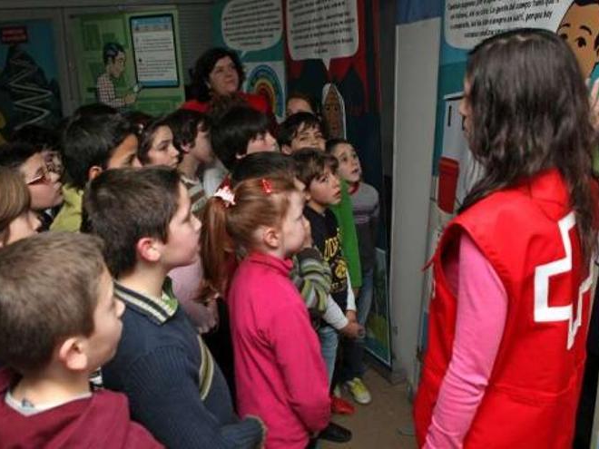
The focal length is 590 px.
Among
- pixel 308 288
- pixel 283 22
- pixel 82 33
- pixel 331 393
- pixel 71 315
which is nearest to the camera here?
pixel 71 315

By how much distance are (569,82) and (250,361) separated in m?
0.98

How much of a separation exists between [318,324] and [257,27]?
2529 millimetres

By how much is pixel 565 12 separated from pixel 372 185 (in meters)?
1.42

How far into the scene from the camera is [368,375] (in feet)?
10.2

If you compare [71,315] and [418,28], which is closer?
[71,315]

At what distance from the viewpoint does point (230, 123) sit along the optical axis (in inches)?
101

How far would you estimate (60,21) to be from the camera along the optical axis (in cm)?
511

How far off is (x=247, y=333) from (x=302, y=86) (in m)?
2.33

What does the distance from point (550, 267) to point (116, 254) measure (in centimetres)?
84

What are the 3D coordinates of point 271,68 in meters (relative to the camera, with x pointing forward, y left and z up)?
(3.96, 0.19, 1.05)

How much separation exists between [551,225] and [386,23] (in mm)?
1988

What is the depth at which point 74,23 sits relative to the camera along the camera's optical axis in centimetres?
496

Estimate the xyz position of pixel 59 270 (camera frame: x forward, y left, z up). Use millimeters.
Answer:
(922, 384, -74)

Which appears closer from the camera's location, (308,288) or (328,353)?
(308,288)

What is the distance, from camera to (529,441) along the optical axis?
1229 mm

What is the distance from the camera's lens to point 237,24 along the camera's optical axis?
4.27 meters

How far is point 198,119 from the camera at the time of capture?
268 centimetres

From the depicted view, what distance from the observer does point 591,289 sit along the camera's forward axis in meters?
1.43

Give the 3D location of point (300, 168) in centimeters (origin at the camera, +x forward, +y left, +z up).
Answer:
(229, 0, 22)

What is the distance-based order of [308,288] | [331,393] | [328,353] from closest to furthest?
1. [308,288]
2. [328,353]
3. [331,393]

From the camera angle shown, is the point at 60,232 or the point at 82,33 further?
the point at 82,33

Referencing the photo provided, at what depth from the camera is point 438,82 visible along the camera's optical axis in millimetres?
2292
